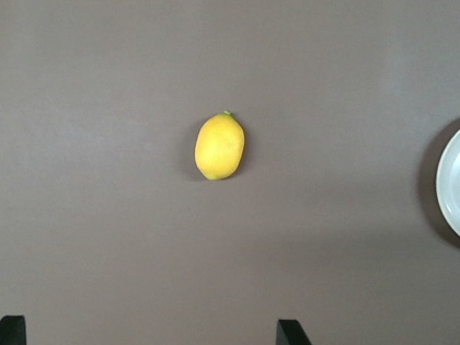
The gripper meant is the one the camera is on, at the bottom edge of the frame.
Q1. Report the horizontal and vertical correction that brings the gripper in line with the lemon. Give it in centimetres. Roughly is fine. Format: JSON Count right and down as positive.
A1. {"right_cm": 6, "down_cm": -8}

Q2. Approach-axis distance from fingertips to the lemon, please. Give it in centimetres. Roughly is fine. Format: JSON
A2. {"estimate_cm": 39}

